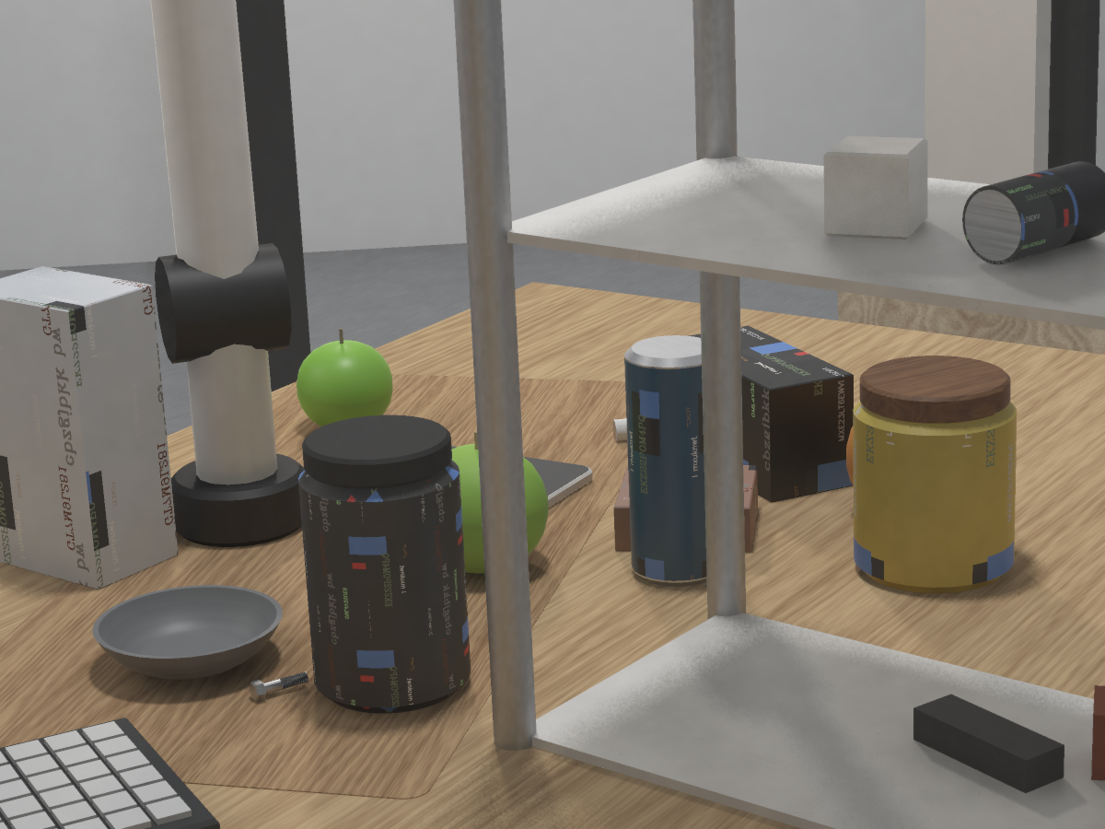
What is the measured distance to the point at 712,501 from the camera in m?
1.28

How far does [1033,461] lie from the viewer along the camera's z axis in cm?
152.9

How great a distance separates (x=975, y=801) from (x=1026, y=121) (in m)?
3.05

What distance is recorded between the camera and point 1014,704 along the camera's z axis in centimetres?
117.6

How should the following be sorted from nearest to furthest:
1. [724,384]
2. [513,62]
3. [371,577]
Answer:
1. [371,577]
2. [724,384]
3. [513,62]

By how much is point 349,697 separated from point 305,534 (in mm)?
85

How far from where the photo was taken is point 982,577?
1324 mm

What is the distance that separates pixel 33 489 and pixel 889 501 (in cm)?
49.1

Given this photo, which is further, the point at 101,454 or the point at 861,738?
the point at 101,454

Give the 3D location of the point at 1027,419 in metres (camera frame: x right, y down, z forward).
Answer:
(0.318, 0.003, 1.611)

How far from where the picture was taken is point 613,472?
1543 mm

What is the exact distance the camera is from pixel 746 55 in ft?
15.92

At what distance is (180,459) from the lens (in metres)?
1.61

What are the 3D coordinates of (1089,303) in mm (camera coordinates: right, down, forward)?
(208, -43, 932)

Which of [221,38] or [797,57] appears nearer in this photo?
[221,38]

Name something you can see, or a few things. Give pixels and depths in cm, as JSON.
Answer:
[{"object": "bowl", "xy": [188, 630], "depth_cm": 130.7}, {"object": "battery", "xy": [1035, 213], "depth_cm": 98.2}]

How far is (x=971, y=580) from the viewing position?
1.32 m

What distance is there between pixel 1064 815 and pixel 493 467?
11.86 inches
